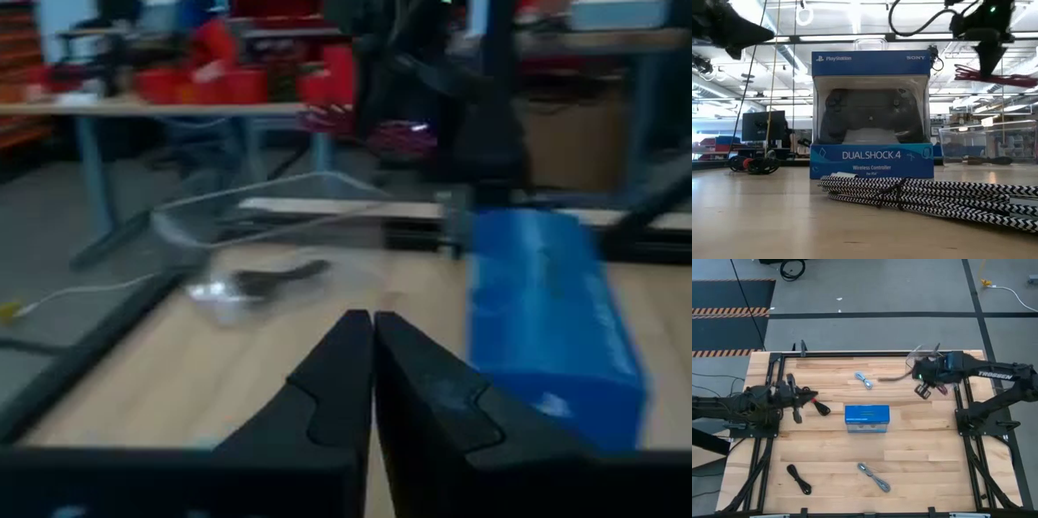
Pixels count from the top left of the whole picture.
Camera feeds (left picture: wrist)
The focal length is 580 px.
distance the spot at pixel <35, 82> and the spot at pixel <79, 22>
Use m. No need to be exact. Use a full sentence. Taking depth into account, the spot at pixel <35, 82> and the spot at pixel <79, 22> are 2.42 metres apart.
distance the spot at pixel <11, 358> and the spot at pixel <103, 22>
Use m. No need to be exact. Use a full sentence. Taking depth into account, the spot at pixel <11, 358> and the spot at pixel <103, 22> are 3.69 metres apart.
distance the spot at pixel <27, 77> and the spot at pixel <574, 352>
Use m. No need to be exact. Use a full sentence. Taking depth into account, the spot at pixel <27, 77> and the spot at pixel <574, 352> are 3.16 metres apart.
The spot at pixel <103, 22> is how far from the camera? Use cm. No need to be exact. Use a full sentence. The spot at pixel <103, 22> is at a depth of 479 centimetres.
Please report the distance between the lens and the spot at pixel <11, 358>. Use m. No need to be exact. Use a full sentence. The estimated depth of the spot at pixel <11, 358> from the camera is 2.12 metres.
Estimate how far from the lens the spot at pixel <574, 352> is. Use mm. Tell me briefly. The depth of the spot at pixel <574, 352> is 222 millimetres.
